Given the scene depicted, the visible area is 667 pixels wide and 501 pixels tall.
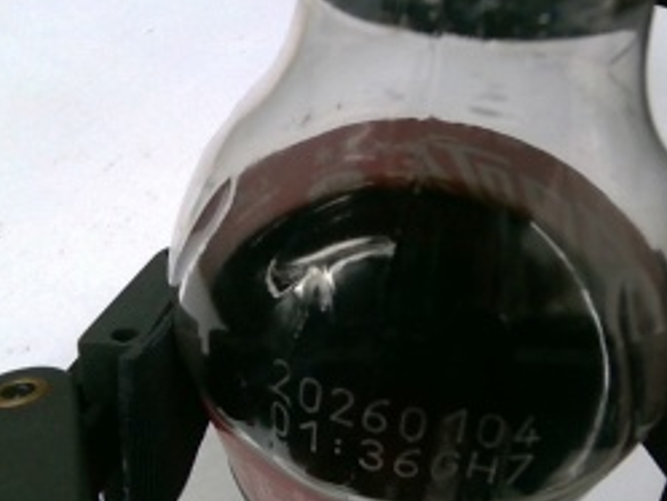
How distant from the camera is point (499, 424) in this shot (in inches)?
2.59

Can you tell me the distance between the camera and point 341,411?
0.222ft

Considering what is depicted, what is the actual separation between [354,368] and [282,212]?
2.0 centimetres

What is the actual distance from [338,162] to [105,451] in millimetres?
49

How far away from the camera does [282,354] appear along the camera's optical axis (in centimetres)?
6.9

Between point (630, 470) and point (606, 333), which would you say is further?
point (630, 470)

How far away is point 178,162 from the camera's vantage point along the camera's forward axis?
29.1 centimetres

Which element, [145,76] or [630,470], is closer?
[630,470]

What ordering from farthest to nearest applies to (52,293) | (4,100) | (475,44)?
(4,100)
(52,293)
(475,44)

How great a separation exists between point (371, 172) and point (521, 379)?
29mm

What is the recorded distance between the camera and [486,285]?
0.210 ft

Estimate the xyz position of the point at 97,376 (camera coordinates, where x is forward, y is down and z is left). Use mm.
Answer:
(78, 17, 31)

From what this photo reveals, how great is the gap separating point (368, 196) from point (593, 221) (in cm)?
2.6

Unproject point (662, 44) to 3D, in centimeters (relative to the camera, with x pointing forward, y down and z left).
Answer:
(35.8, -13.0, -20.8)

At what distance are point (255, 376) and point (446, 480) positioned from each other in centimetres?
2.6

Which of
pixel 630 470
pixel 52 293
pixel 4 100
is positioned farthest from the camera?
pixel 4 100

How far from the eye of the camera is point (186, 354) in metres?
0.083

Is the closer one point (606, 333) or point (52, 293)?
point (606, 333)

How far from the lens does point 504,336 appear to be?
6.4cm

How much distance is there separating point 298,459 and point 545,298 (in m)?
0.036

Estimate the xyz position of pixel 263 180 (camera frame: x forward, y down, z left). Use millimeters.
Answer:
(73, -9, 9)

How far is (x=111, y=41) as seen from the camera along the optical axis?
1.159 feet

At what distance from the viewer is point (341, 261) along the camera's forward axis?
2.63 inches
